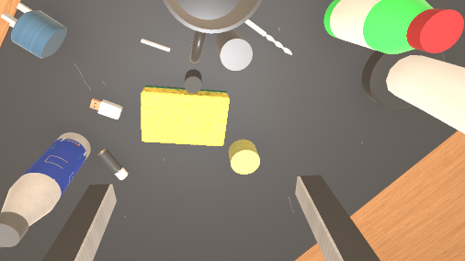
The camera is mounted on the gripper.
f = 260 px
(1) Q: lateral offset of the bottle @ (x=392, y=23) from the end effector's fingertips. Use centimetres.
Solution: right 15.1
(2) To aim at the spot at pixel (x=181, y=203), where should the TCP go, across and up or down? Use centimetres.
Solution: left 3.5, then down 23.2
(3) How much further along its pointing direction must the tool tip go to reach the level of the driver bit @ (x=155, y=45)? Use centimetres.
Solution: 22.0
(4) If I wanted my jaws lined up with the driver bit @ (x=155, y=45), how far would I slide sideways? Use centimetres.
Solution: left 5.6
(5) please estimate depth for the drill bit @ (x=266, y=36)
Use centimetres.
Solution: 30.3
